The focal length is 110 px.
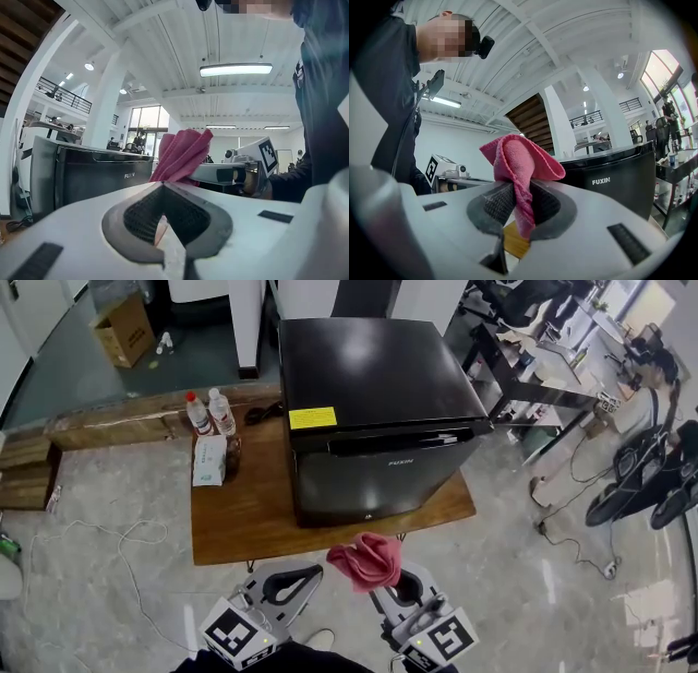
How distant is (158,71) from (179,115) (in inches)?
90.97

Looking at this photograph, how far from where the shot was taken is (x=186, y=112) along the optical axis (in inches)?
161.19

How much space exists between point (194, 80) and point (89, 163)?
8.411 ft

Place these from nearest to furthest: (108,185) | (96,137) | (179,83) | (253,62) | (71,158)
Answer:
(71,158), (108,185), (96,137), (253,62), (179,83)

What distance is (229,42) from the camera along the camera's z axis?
1.198m

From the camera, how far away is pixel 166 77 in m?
2.181

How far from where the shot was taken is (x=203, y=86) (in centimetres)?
240.9

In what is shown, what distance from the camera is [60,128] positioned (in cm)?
92.1

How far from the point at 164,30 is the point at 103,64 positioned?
5444 mm

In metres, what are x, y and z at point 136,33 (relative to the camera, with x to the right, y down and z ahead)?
(-0.545, -1.618, 1.131)

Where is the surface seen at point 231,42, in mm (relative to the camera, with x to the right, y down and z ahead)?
(928, -1449, 1194)

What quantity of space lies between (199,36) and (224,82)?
128.4cm

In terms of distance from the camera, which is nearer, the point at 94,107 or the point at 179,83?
the point at 94,107

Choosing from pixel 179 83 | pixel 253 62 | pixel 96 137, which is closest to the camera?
pixel 96 137

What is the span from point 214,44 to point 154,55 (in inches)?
41.47

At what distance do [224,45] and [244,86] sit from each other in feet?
3.880

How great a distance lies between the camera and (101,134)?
3.540 feet

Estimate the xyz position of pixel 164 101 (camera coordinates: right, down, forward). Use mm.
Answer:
(-264, -1106, 2949)

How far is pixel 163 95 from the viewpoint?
2714mm

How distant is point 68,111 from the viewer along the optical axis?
4.117 meters

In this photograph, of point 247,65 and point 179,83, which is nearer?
point 247,65

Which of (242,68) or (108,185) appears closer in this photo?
(108,185)

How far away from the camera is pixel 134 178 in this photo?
38.4cm
